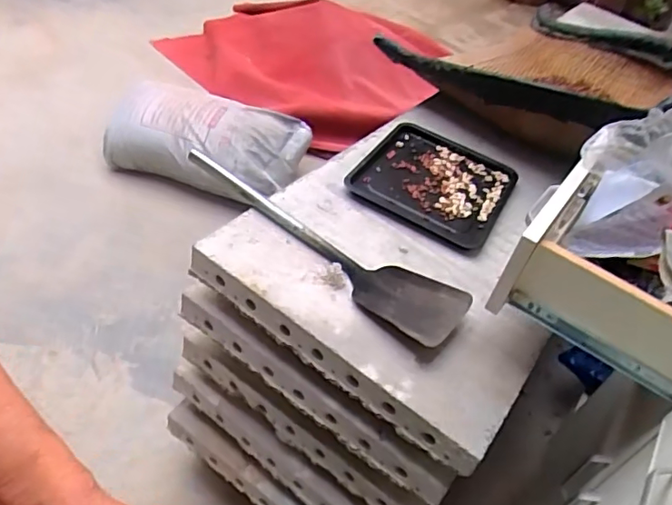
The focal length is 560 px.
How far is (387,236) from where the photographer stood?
90.5 cm

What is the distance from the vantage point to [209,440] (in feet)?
3.445

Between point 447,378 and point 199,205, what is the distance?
129.5cm

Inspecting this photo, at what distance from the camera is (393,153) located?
107.2 cm

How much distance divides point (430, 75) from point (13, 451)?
1060mm

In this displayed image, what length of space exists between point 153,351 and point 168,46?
1661mm

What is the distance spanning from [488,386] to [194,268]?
0.446 meters

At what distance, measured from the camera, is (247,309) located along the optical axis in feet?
2.617

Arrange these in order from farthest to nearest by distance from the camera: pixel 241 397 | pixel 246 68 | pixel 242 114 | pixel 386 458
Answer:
pixel 246 68
pixel 242 114
pixel 241 397
pixel 386 458

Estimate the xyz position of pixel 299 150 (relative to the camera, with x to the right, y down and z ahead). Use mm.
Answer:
(-127, -351, 1912)

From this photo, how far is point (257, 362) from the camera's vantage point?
83.0cm

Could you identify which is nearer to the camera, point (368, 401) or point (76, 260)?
point (368, 401)

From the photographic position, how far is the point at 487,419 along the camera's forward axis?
2.278 ft

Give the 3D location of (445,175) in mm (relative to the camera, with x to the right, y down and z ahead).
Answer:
(207, -145, 1052)

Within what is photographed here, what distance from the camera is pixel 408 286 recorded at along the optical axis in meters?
0.817

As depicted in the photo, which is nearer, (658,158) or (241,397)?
(658,158)

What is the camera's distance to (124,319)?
4.625ft

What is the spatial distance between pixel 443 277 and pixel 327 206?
226mm

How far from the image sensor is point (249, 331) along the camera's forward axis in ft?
2.689

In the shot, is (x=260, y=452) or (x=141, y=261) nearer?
(x=260, y=452)

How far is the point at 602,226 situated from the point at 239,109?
1.384m

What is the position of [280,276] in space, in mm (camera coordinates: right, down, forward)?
(-80, 35, 797)

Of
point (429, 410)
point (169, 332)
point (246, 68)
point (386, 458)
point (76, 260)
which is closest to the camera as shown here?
point (429, 410)
